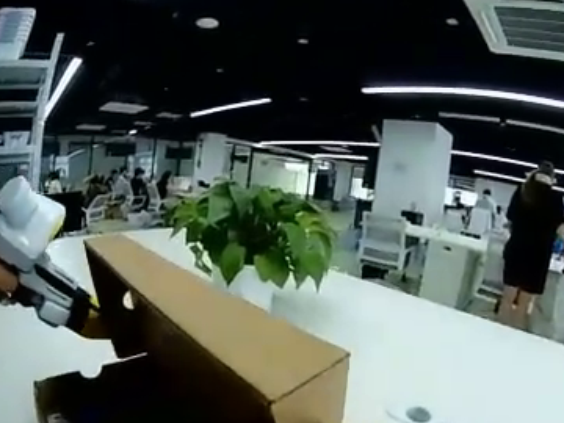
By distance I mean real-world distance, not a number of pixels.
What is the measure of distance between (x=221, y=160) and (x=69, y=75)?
3.192 m

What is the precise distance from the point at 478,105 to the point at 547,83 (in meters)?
1.675

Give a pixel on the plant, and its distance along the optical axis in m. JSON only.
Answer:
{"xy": [253, 232], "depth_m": 0.647}

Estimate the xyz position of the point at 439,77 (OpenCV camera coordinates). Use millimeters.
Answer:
(1801, -1671, 3404)

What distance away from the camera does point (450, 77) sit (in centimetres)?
331.2

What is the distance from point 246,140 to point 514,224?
4897 millimetres

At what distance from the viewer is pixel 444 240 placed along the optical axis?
282.6cm

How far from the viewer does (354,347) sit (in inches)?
24.23

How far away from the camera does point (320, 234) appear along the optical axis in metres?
0.710

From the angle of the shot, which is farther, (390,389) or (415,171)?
(415,171)

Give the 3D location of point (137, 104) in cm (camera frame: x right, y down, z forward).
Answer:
(-263.1, -205.7, 547.2)

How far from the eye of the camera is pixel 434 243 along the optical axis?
288.6cm

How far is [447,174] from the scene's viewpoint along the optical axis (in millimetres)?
5442

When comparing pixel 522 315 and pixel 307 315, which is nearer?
pixel 307 315

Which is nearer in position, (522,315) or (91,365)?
(91,365)

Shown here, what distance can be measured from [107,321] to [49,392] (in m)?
0.112

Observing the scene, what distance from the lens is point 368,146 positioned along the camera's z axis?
563.4cm

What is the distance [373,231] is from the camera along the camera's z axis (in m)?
3.332
